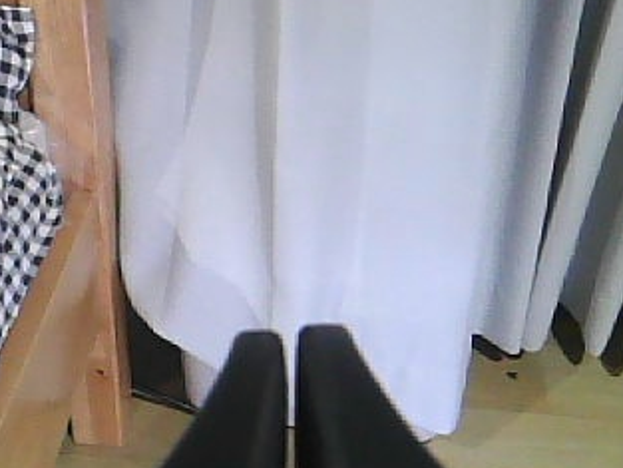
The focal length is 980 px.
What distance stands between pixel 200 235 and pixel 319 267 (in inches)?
5.31

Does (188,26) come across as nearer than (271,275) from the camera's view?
Yes

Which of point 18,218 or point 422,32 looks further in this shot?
point 422,32

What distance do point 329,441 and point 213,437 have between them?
0.035 ft

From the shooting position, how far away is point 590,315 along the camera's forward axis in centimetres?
136.8

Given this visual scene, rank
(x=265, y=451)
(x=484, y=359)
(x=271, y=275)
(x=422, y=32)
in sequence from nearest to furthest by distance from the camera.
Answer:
(x=265, y=451)
(x=422, y=32)
(x=271, y=275)
(x=484, y=359)

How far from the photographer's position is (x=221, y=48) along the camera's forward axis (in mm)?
992

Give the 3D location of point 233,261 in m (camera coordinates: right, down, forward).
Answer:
(-0.085, 0.030, 1.084)

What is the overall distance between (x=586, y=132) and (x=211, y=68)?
0.450 m

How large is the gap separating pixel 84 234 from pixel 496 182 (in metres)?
0.434

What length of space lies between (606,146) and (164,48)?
1.762ft

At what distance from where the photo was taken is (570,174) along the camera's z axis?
46.88 inches

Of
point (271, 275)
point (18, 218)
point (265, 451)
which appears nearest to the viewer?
point (265, 451)

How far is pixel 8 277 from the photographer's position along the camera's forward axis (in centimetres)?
80.1

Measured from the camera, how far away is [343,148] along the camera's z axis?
1.023 meters

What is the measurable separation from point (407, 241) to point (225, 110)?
0.248 metres

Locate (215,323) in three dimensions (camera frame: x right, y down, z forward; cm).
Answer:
(-10.6, 9.9, 110.4)

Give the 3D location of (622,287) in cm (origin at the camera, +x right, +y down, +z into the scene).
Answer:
(40.8, 6.9, 132.2)

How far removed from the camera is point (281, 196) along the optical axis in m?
1.017

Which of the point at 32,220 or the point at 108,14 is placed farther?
the point at 108,14

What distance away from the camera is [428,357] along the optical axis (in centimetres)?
117.4

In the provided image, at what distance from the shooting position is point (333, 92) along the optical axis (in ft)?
3.223

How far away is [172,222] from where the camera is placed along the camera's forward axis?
42.25 inches
